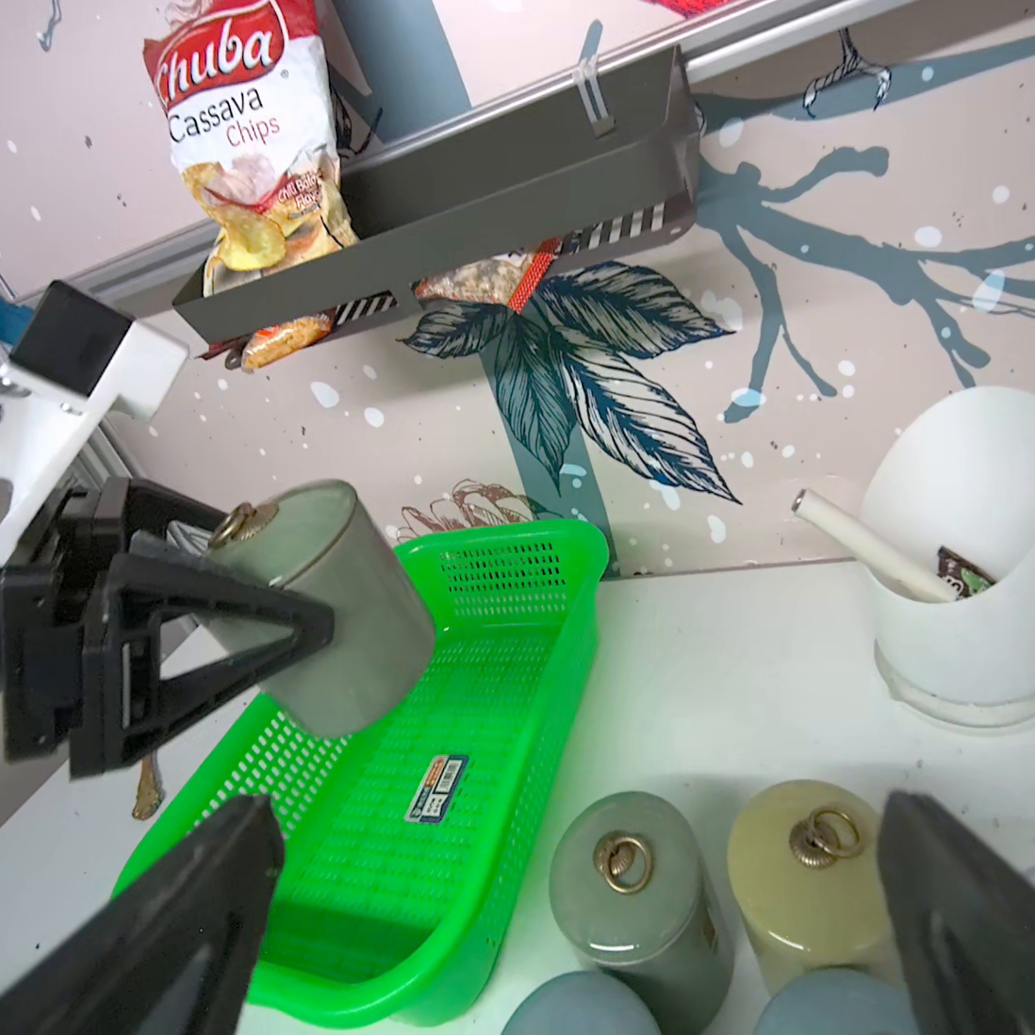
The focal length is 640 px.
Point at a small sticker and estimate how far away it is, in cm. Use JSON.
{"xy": [434, 796], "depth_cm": 49.7}
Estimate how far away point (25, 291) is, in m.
0.725
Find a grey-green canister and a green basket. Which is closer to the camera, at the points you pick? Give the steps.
Grey-green canister: pixel (641, 927), depth ≈ 29.3 cm
Green basket: pixel (396, 895), depth ≈ 43.8 cm
Comparison: 29.3 < 43.8
Closer to the camera: grey-green canister
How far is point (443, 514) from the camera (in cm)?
75.2
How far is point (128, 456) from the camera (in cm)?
84.2
